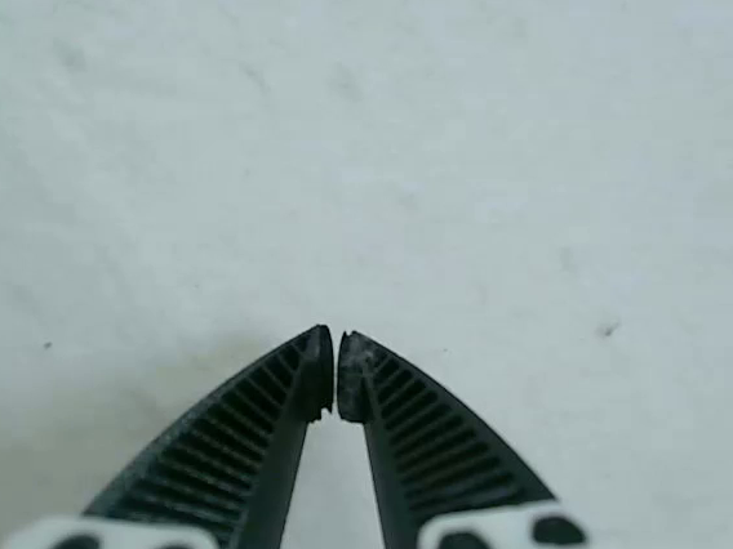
the spot at pixel column 305, row 159 depth value (mm): 157
the spot at pixel column 441, row 258 to the spot at pixel column 502, row 231 dist (mm): 21
the spot at pixel column 347, row 438 z-depth (mm): 154
the spot at pixel column 3, row 138 distance from lens (mm): 140
